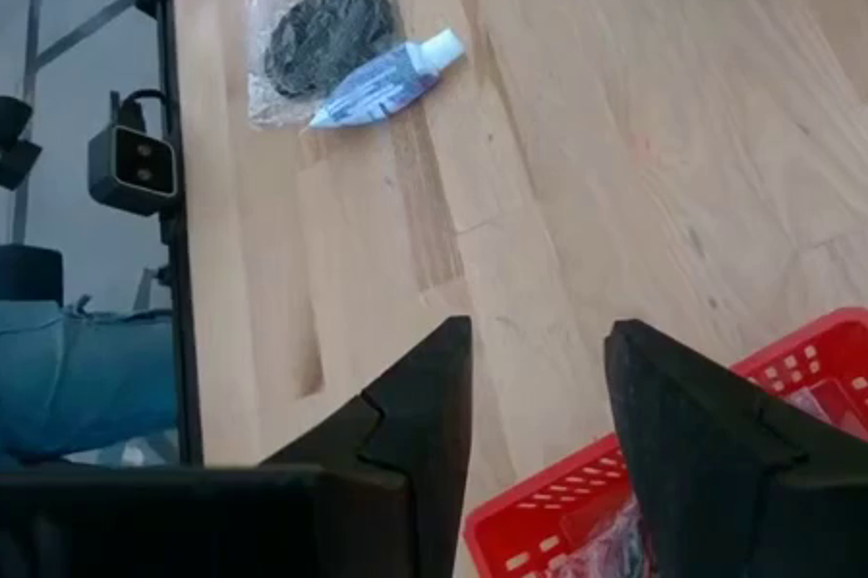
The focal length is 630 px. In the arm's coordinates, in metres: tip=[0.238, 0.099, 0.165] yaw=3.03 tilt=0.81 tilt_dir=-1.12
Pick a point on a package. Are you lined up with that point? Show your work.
Package: pixel (321, 28)
Where the gripper would land if lowered straight down: (707, 389)
Offset right in the image ≈ -0.204 m
Offset up in the image ≈ 0.224 m
Image right, in the arm's axes = (cos(yaw), sin(yaw)) = (cos(3.03), sin(3.03)) = (-0.994, 0.111)
Image up, in the arm's axes = (-sin(yaw), cos(yaw)) = (-0.111, -0.994)
Move = offset right × image right + offset up × image up = -0.204 × (-0.994, 0.111) + 0.224 × (-0.111, -0.994) = (0.178, -0.245) m
Goal = tip + move = (0.238, 0.099) + (0.178, -0.245) = (0.416, -0.146) m
Distance to move = √(0.178² + (-0.245)²) = 0.303 m
Lined up (within 0.02 m)? 0.303 ≥ 0.02, so no
